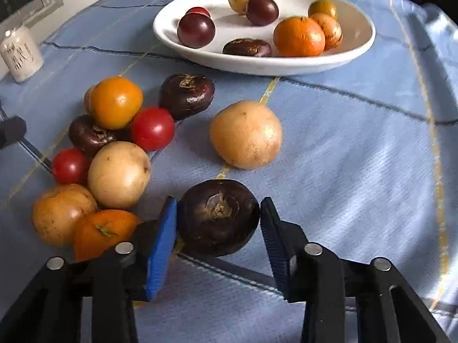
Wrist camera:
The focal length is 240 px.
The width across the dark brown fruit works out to 3.9 cm.
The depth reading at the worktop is 15.8 cm.
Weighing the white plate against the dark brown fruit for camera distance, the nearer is the dark brown fruit.
